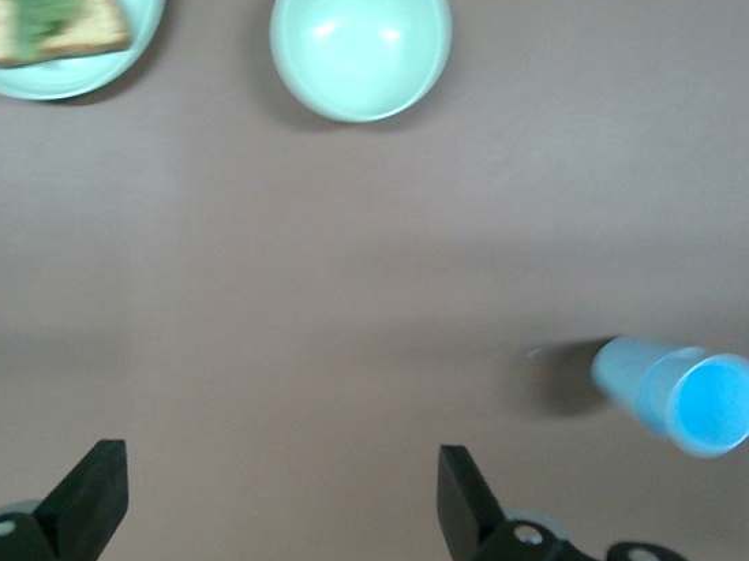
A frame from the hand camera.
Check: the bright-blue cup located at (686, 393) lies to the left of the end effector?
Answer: no
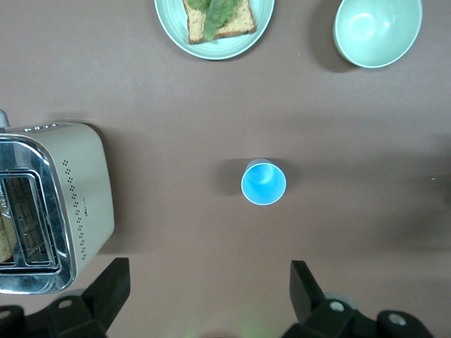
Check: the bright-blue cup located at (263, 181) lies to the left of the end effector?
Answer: no
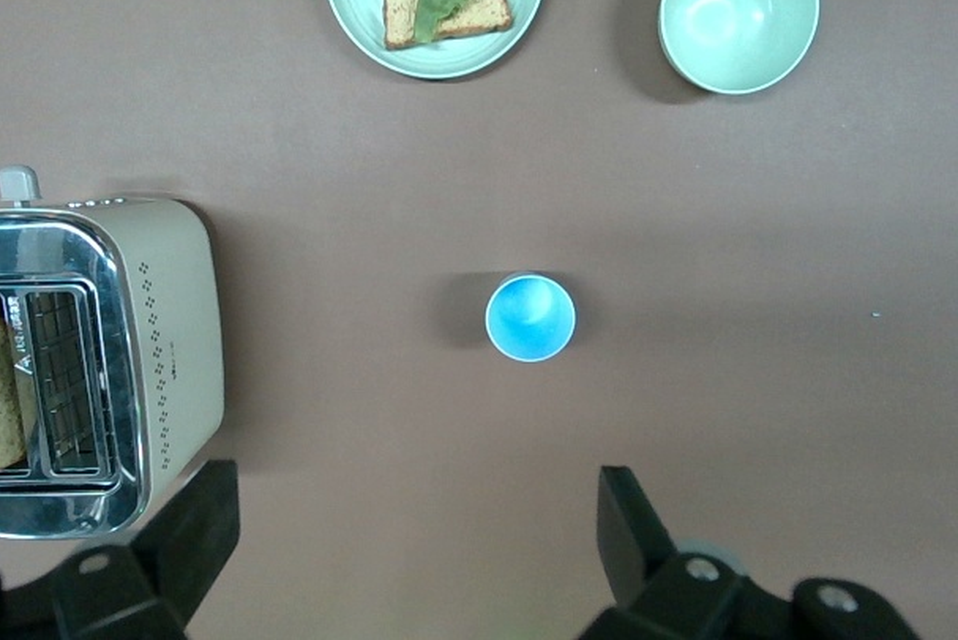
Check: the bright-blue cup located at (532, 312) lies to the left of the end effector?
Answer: no
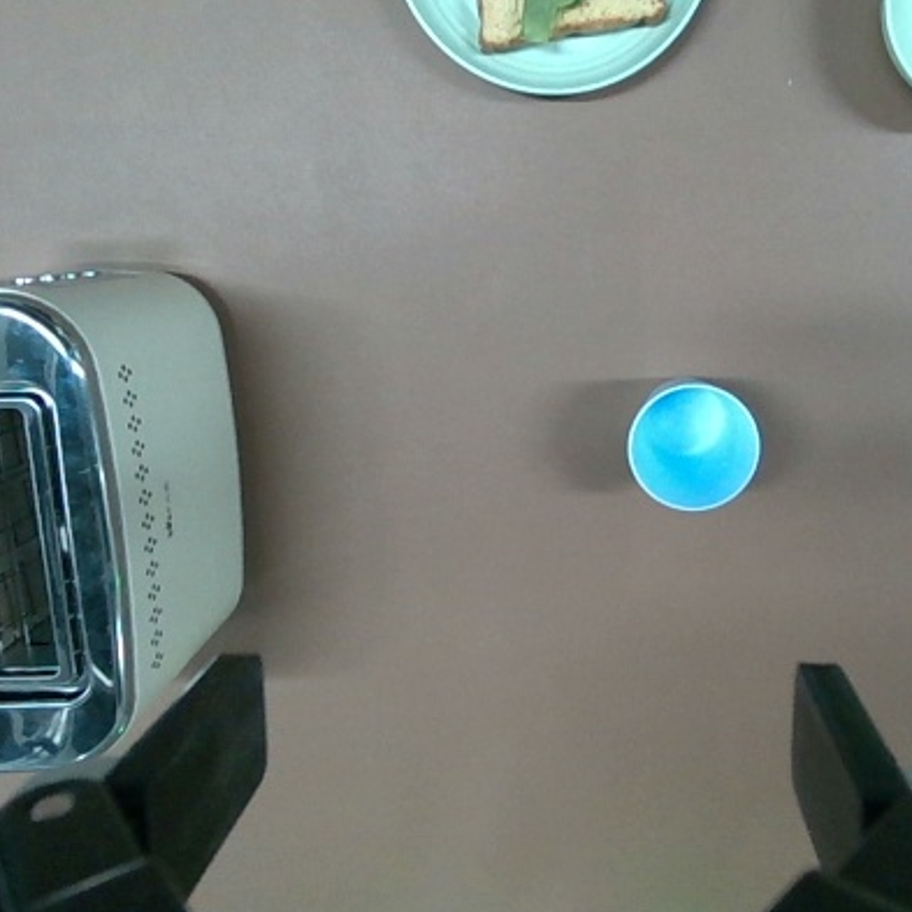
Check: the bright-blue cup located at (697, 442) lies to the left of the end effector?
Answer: no
